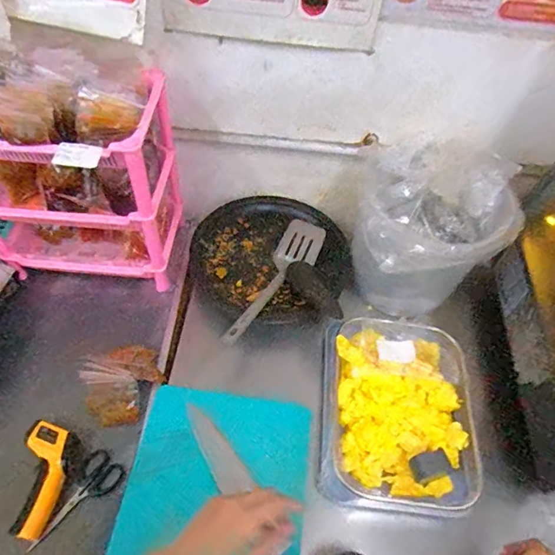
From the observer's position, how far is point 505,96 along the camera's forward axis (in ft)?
2.283

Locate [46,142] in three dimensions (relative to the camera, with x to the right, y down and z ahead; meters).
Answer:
(-0.295, -0.173, 0.574)

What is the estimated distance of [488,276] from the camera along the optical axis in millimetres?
825

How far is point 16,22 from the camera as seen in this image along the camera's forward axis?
58.8cm

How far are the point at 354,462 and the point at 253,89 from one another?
587 mm

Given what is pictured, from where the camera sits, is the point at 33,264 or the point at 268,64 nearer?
the point at 268,64

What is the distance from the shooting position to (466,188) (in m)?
0.692

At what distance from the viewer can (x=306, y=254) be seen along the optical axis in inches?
32.15

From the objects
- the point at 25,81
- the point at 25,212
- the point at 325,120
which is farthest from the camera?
the point at 325,120

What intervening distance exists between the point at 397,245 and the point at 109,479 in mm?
538

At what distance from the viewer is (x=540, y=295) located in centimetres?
70.2

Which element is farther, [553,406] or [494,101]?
[494,101]

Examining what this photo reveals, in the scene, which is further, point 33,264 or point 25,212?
point 33,264

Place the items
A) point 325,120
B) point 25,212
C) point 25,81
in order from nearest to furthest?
point 25,81 < point 25,212 < point 325,120

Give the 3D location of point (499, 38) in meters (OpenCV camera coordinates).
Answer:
(0.317, -0.343, 0.643)

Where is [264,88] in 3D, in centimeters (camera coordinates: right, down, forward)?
(-2.0, -30.3, 71.9)

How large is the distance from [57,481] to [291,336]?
0.407 m

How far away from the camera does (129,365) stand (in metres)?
0.692

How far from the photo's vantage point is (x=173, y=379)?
73.5cm

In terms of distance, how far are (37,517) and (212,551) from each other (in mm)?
294

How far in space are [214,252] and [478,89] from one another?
1.656 ft

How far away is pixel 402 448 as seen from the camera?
2.092 ft

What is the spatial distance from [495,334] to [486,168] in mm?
285
